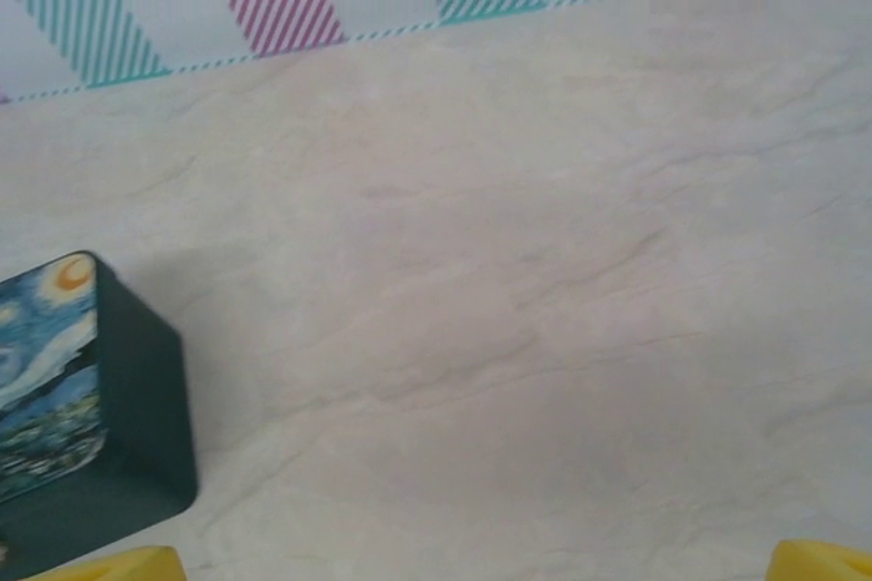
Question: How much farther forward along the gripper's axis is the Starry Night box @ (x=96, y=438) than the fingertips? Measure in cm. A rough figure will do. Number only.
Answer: 13

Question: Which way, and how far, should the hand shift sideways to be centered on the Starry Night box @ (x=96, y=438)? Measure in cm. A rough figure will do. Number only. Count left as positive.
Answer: 15

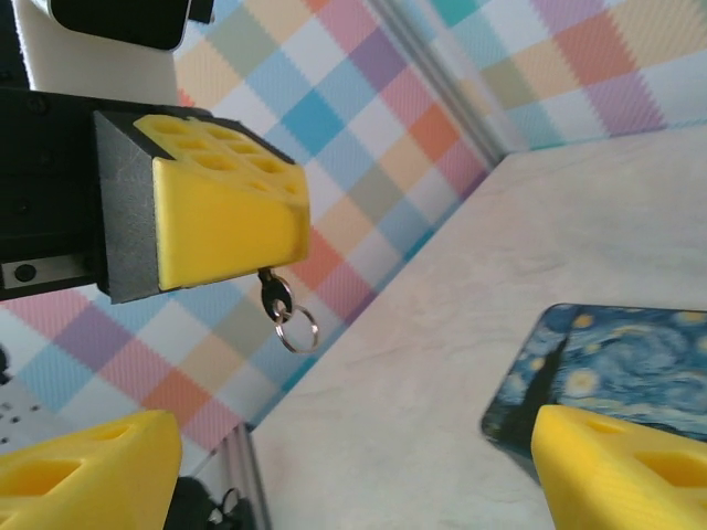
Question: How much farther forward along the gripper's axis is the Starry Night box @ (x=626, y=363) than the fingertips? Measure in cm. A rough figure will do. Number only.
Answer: 15

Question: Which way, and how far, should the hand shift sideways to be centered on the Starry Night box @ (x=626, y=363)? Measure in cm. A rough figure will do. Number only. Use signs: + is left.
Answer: -18

